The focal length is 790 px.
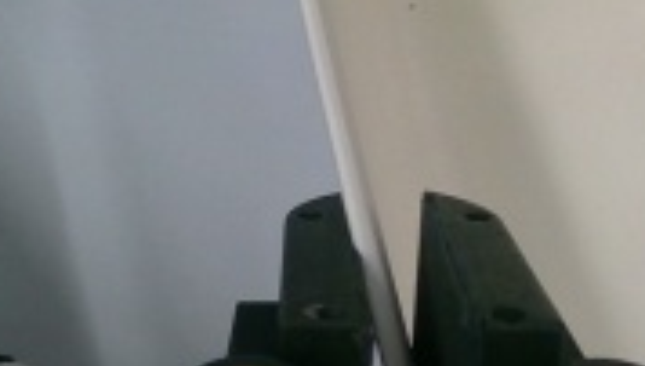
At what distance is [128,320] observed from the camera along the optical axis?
237mm

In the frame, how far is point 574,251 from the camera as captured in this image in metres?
0.223

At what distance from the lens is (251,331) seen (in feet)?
0.275

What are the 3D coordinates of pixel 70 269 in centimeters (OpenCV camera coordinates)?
(-7.8, 2.7, 24.2)

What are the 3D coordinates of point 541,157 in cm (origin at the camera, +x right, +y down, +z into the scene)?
(6.4, -0.7, 23.0)

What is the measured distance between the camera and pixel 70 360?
0.774ft

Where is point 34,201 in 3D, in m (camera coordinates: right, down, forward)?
(-0.092, 0.006, 0.249)

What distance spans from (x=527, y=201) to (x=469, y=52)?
0.158ft

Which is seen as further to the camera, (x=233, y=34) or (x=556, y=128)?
(x=233, y=34)

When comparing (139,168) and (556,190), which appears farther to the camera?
(139,168)

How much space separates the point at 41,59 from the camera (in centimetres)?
26.0

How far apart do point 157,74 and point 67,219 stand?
55 millimetres

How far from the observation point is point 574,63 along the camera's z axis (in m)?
0.236

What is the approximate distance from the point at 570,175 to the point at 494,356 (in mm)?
166

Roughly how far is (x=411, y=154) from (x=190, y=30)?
85 mm

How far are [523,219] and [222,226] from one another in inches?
3.52

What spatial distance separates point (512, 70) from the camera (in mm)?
237

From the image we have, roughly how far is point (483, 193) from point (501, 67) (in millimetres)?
40

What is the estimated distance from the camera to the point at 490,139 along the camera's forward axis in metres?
0.232

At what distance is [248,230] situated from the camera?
0.241 metres
